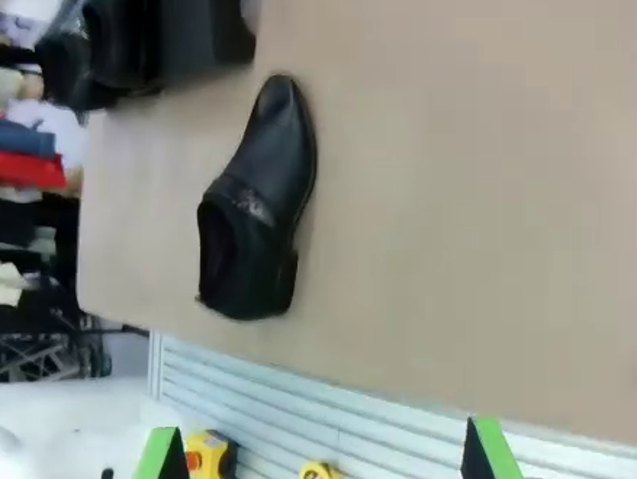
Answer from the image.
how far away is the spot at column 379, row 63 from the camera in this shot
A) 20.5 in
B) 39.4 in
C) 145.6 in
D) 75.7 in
A)
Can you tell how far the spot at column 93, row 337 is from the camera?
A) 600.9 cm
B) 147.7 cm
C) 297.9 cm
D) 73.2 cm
C)
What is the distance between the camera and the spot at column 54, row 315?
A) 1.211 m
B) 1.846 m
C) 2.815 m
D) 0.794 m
C)
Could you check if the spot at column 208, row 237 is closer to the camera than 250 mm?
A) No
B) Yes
A)
